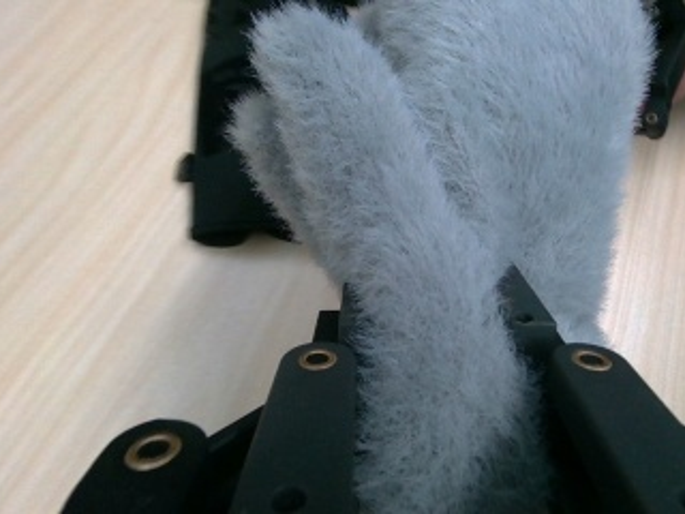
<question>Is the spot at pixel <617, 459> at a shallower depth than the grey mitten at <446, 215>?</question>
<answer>yes</answer>
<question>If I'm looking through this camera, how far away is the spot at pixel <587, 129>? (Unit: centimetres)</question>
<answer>About 11.1 centimetres from the camera.</answer>
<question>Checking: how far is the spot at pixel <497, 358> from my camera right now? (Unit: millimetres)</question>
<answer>I'd estimate 77 millimetres.</answer>
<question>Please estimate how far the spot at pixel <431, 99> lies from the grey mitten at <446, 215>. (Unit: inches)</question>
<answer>About 1.2 inches, straight-line.</answer>
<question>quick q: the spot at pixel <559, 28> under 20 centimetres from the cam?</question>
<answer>yes</answer>
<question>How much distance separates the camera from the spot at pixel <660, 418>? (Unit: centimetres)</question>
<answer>Looks like 5.6 centimetres.</answer>
